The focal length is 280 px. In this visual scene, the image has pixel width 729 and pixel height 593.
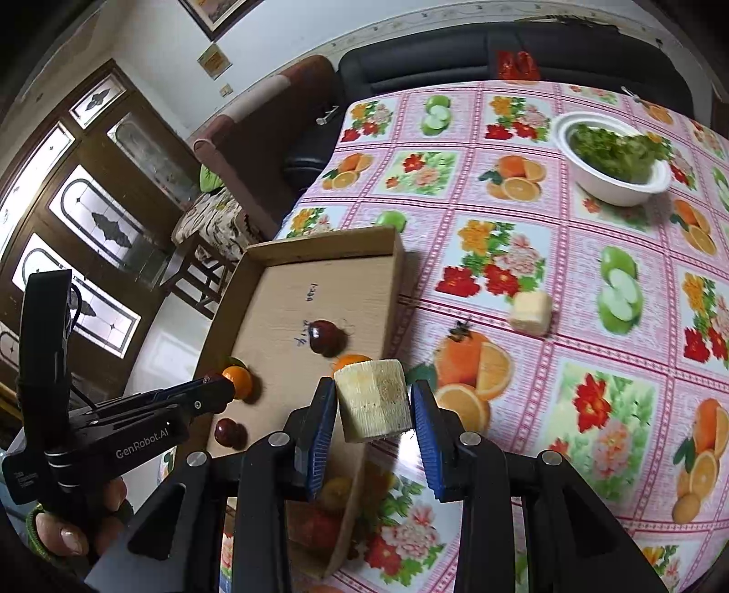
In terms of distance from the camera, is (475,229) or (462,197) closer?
(475,229)

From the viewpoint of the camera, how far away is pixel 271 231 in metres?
1.43

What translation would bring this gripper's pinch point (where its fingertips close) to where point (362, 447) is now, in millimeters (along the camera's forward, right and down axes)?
(40, -7, 50)

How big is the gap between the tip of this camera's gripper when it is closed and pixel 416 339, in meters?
0.11

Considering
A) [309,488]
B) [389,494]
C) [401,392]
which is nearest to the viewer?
[309,488]

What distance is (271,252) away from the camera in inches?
12.75

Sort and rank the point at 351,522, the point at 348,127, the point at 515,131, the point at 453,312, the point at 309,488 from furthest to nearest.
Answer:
the point at 348,127 → the point at 515,131 → the point at 453,312 → the point at 351,522 → the point at 309,488

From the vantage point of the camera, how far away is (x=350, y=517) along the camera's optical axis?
0.501 feet

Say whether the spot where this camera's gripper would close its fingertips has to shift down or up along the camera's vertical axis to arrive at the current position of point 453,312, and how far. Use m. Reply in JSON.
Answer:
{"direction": "up", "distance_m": 0.038}

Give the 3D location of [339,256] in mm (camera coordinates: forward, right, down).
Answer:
(308, -36, -64)

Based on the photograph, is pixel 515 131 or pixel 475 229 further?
pixel 515 131

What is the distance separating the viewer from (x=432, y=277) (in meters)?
0.26

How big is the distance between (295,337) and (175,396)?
0.491 ft

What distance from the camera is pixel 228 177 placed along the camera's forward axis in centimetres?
107.4

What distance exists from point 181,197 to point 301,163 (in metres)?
2.26

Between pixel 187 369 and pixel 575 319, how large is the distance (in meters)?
2.15

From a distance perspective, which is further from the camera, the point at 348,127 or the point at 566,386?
the point at 348,127

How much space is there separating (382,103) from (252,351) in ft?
1.44

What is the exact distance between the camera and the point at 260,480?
6.0 centimetres

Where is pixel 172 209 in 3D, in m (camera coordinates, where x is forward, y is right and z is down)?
(2.307, -2.141, -1.122)

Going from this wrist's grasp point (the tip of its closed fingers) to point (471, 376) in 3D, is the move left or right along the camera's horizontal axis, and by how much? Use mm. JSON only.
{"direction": "right", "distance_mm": 74}

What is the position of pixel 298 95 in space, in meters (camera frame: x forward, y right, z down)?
(1.118, -0.392, -1.161)

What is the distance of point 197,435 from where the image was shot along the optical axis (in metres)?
0.25

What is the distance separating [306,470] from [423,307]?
0.19 m

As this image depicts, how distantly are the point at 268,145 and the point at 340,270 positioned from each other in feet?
3.98

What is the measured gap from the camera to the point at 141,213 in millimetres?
1994

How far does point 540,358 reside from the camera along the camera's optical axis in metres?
0.18
